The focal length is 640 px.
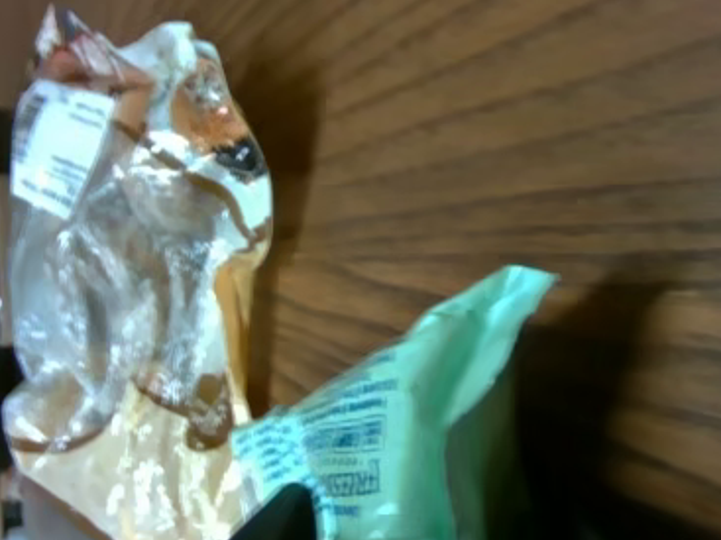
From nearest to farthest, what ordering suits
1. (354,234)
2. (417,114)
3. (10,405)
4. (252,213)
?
1. (417,114)
2. (354,234)
3. (252,213)
4. (10,405)

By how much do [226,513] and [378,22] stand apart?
0.137 m

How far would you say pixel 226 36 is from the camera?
0.685 ft

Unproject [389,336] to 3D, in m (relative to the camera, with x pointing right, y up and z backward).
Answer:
(0.007, -0.014, -0.136)

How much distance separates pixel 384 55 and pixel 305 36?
0.121 ft

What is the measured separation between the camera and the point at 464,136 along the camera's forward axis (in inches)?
4.47

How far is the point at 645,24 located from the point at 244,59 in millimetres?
139

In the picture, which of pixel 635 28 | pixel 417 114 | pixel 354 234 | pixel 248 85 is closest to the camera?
pixel 635 28

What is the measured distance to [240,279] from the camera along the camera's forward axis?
0.180m

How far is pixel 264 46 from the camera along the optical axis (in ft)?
0.609

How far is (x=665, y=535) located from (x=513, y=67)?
2.94 inches

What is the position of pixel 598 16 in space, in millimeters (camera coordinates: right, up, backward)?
(34, 37, -88)

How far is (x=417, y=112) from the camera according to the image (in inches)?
4.94

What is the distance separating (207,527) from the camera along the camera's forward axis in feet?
0.615

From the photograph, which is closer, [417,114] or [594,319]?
[594,319]

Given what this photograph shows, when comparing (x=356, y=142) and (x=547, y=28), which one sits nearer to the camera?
(x=547, y=28)

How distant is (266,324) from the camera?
19.0 cm

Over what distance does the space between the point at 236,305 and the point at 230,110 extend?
0.052 metres

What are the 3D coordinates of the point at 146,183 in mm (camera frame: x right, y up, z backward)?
(-58, 24, -186)

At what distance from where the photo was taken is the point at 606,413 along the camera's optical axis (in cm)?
8.9

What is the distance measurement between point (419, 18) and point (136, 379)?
136 millimetres

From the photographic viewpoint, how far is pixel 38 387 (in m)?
0.225

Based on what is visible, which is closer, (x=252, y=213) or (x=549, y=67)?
(x=549, y=67)
